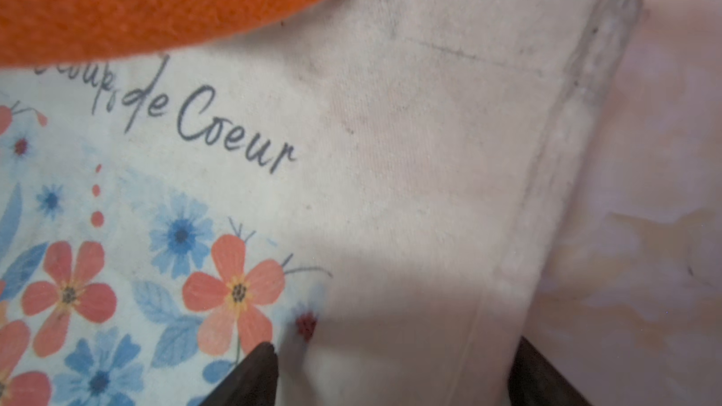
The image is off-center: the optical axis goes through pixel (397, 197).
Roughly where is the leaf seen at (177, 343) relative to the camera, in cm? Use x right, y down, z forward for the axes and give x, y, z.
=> (-7.9, 5.4, 11.0)
